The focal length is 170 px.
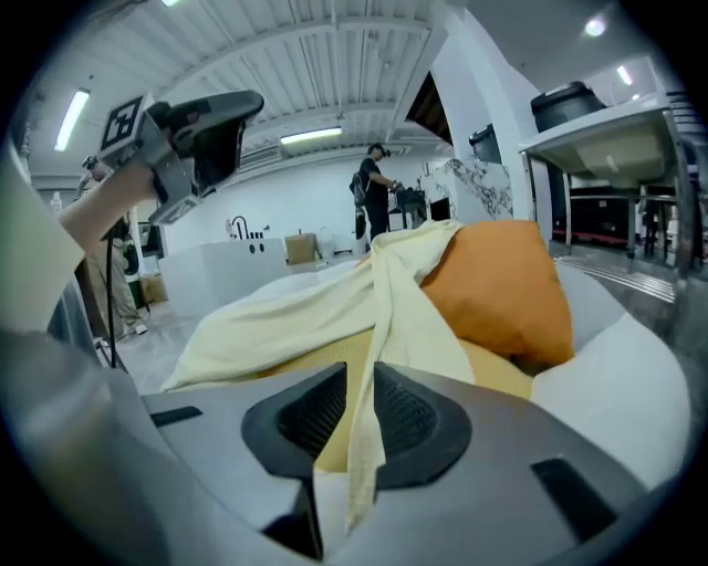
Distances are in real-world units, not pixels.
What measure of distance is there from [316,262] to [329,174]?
248.5 cm

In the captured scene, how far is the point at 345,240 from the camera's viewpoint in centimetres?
435.9

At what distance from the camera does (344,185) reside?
13.053ft

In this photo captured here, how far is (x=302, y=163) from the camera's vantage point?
3.534m

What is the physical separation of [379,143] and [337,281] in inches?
199.45

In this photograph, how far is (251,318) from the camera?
0.291m

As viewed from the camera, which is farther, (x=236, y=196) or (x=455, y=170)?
(x=236, y=196)

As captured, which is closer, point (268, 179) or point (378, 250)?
point (378, 250)

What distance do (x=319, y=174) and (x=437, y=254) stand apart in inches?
184.27

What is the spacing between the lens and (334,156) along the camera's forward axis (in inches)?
139.14

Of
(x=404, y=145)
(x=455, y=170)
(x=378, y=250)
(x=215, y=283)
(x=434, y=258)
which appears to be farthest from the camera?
(x=404, y=145)

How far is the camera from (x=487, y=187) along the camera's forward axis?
0.785 m

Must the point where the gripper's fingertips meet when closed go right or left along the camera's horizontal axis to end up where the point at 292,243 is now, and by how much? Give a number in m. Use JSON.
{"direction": "left", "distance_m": 1.479}

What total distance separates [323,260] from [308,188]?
2122 mm

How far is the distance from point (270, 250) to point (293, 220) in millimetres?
2510

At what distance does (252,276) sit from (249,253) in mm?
252

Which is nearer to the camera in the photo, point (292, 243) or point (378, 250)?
point (378, 250)

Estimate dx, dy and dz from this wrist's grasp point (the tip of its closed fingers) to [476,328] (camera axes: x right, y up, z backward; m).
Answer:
(0.177, -0.014, -0.098)

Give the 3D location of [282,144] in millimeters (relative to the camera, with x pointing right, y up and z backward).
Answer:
(-1763, 3255, -3078)

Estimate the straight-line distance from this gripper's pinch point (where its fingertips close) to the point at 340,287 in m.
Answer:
0.270

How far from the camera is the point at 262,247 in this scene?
6.113 feet

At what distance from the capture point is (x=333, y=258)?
3.694 m

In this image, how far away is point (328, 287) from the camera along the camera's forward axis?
14.58 inches

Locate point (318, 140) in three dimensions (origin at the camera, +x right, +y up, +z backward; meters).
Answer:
(-0.955, 3.430, -3.284)

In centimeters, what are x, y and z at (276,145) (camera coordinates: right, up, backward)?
(-189.1, 318.0, -300.4)

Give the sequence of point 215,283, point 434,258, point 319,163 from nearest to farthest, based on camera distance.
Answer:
1. point 434,258
2. point 215,283
3. point 319,163
